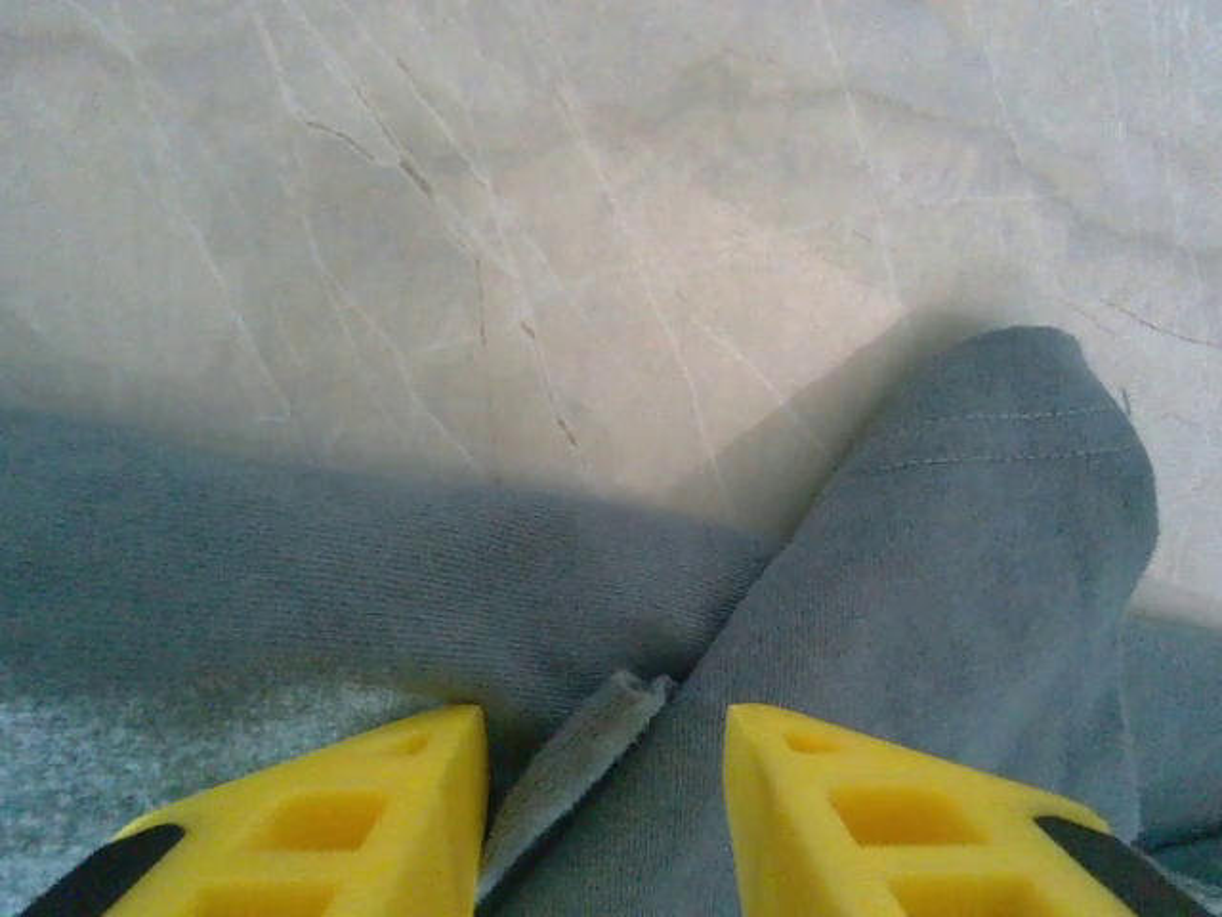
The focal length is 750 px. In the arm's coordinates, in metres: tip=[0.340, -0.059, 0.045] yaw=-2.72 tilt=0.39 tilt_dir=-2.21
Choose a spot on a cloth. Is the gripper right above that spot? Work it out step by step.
Cloth: pixel (235, 612)
Spot straight below the gripper: (606, 744)
Gap right in the picture ≈ -0.040 m
Gap up in the picture ≈ 0.024 m
Picture right, in the arm's axes = (cos(yaw), sin(yaw)) = (cos(-2.72), sin(-2.72)) = (-0.912, -0.409)
Picture up, in the arm's axes = (-sin(yaw), cos(yaw)) = (0.409, -0.912)
Move = gap right × picture right + gap up × picture up = -0.040 × (-0.912, -0.409) + 0.024 × (0.409, -0.912) = (0.046, -0.006) m
New position = tip + move = (0.340, -0.059) + (0.046, -0.006) = (0.386, -0.065) m
Distance to move = √(0.046² + (-0.006)²) = 0.046 m
Lined up (within 0.02 m)? 0.046 ≥ 0.02, so no
